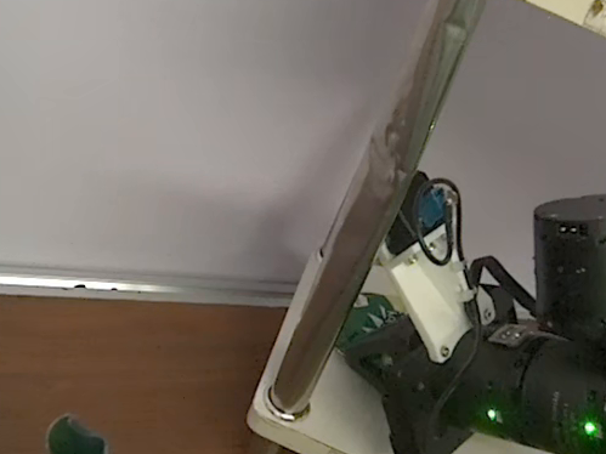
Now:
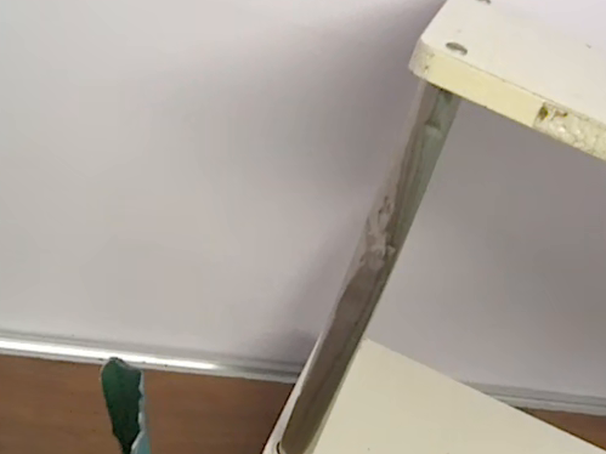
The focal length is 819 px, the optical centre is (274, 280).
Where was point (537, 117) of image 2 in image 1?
[590, 12]
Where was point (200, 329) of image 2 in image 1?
[177, 249]
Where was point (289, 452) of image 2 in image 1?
[283, 398]
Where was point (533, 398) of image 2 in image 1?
hidden
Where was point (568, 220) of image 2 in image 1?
[585, 115]
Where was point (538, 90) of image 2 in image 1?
out of view
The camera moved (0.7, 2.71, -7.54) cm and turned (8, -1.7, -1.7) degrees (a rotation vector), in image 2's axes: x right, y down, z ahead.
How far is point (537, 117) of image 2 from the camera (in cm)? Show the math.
Match in image 1: (590, 12)
Lens distortion: small, but non-square pixels can throw off triangulation
Depth ≈ 41.9 cm
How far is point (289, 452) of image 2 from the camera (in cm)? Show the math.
Match in image 1: (283, 398)
Lens distortion: small, but non-square pixels can throw off triangulation
Depth ≈ 56.5 cm
